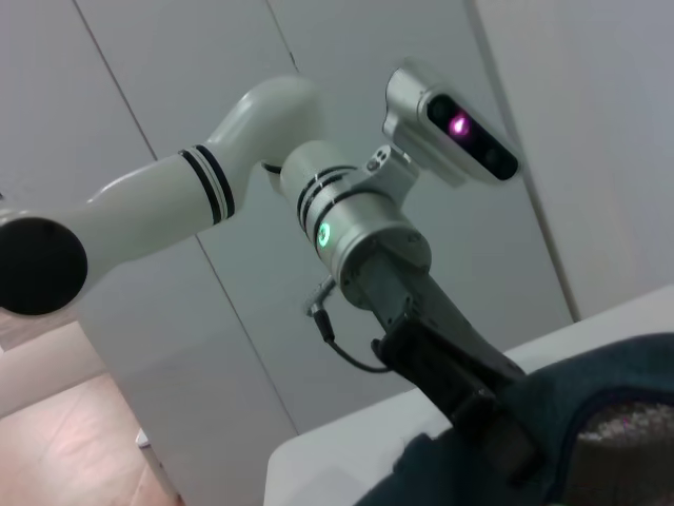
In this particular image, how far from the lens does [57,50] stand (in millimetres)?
1290

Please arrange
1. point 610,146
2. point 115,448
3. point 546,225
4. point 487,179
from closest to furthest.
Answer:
point 487,179 < point 610,146 < point 546,225 < point 115,448

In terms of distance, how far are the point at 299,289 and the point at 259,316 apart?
11.7 centimetres

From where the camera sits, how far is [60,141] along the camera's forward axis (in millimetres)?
1331

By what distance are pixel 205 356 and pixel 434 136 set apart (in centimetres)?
124.1

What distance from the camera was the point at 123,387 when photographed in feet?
5.069

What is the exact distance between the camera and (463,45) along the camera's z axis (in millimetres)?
1225

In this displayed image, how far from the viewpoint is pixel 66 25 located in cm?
128.1

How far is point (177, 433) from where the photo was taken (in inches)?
62.46

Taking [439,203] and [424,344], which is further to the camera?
[439,203]

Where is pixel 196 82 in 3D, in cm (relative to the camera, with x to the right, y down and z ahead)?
(-30.2, -35.2, 131.0)

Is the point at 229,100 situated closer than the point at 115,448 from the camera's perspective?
Yes

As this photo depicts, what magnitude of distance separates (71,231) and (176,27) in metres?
0.995

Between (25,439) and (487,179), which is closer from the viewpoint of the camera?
(487,179)

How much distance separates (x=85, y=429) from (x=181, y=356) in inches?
66.59

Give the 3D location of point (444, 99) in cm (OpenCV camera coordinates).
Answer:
(5.4, -8.3, 34.1)

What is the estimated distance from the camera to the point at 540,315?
4.485 ft

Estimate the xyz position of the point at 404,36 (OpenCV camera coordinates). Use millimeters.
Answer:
(117, -423, 1239)

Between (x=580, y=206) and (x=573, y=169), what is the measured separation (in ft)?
0.237

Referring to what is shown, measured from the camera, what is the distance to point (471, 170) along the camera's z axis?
0.372 metres

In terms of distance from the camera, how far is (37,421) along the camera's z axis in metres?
3.200

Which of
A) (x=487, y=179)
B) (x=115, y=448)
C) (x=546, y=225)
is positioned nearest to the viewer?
(x=487, y=179)

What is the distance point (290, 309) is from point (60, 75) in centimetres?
67.5
